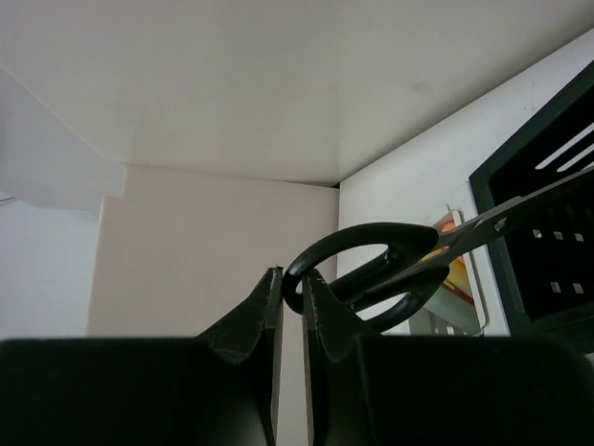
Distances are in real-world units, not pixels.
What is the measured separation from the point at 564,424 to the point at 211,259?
0.847m

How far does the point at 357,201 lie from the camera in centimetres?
77.4

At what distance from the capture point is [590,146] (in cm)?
17.9

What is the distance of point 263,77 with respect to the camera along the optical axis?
42.3cm

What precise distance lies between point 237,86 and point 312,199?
48.4 centimetres

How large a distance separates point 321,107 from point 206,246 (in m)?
0.469

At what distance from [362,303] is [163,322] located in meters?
0.752

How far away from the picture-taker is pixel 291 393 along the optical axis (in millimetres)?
856

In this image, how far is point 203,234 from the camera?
84.7 cm

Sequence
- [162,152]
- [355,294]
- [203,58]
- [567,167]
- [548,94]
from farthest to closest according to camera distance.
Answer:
[162,152] → [203,58] → [548,94] → [567,167] → [355,294]

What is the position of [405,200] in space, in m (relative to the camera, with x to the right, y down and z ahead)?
(0.163, -0.033, 0.568)

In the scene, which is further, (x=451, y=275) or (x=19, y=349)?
(x=451, y=275)

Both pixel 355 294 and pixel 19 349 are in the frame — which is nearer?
pixel 19 349

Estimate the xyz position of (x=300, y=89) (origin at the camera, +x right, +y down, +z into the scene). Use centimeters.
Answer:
(0.4, -15.8, 44.6)

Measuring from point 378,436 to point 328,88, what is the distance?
445mm

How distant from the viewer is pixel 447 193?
1.505 ft

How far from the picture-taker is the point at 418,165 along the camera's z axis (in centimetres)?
53.7

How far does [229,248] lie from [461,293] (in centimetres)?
66.5

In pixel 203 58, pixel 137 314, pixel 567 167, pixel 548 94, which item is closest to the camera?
pixel 567 167

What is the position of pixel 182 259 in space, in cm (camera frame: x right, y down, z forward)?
(-25.4, 8.1, 83.2)

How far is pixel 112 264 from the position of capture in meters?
0.800

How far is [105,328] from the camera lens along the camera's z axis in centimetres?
78.4

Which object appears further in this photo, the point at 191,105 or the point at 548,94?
the point at 191,105
